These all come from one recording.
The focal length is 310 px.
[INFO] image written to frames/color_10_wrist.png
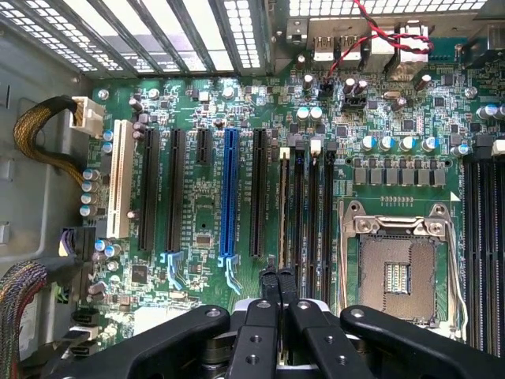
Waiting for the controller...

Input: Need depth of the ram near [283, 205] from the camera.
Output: ~8.5 inches
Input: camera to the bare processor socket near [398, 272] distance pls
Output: ~8.2 inches
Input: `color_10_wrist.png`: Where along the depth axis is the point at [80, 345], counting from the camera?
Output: ~8.7 inches
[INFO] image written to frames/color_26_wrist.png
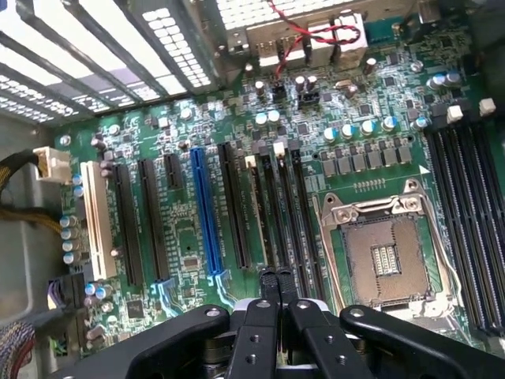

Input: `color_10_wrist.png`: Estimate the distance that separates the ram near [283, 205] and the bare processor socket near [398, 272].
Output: ~3.5 inches
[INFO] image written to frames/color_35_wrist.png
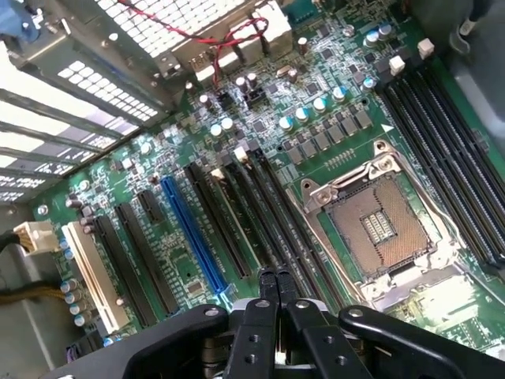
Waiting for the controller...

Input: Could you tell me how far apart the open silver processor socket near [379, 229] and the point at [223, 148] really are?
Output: ~4.8 inches
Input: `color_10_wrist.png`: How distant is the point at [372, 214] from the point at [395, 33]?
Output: ~4.6 inches
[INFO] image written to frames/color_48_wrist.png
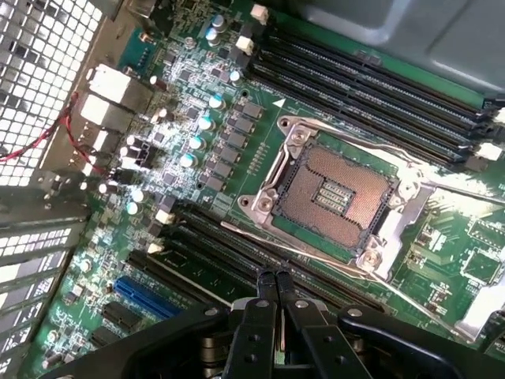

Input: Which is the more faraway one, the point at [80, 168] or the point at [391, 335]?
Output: The point at [80, 168]
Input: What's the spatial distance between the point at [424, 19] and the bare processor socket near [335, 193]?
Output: ~3.9 inches
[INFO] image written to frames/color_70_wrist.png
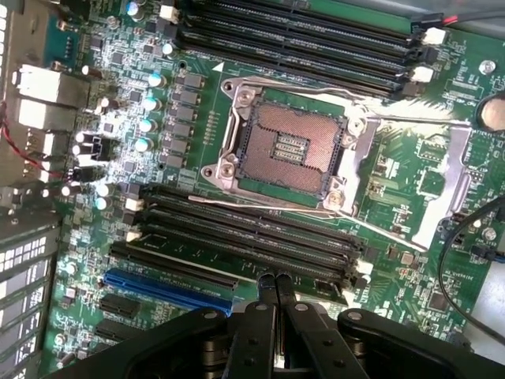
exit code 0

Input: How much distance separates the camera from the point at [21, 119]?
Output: ~7.1 inches
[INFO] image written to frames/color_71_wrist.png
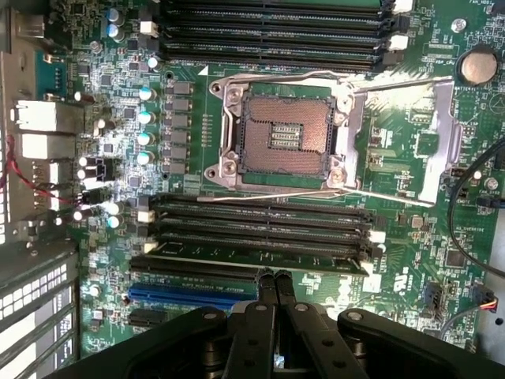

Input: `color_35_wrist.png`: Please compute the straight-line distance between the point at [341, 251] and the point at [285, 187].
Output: ~2.3 inches
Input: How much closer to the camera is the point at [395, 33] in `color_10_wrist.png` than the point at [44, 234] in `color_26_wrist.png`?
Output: 1.2 inches
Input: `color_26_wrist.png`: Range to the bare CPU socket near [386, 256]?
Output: ~8.2 inches
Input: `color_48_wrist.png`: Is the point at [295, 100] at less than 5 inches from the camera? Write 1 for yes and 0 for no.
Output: 0
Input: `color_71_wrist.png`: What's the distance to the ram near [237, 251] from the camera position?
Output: ~8.0 inches
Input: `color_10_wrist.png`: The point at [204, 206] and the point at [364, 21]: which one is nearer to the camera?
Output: The point at [364, 21]
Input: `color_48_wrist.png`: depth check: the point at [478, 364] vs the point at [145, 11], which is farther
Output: The point at [145, 11]
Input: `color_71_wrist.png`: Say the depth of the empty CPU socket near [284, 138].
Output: ~7.9 inches
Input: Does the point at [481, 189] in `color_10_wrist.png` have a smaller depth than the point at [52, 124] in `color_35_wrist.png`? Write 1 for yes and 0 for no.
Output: 0
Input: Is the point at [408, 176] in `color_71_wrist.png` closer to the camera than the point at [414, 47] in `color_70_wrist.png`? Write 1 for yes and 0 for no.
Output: 0
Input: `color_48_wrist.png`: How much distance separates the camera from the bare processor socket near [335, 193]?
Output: ~7.5 inches
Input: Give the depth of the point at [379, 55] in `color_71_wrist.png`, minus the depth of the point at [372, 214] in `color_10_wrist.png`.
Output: -1.1 inches
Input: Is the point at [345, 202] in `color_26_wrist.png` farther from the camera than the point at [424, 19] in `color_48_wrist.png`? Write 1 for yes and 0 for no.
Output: 1
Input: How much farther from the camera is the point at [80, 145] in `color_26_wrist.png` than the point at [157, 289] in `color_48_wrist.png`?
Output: 1.3 inches
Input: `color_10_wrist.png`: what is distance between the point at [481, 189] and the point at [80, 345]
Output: ~11.8 inches
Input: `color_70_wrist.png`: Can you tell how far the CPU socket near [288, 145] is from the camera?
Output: ~7.7 inches
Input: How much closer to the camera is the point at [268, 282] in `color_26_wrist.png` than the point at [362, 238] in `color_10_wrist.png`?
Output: 2.8 inches
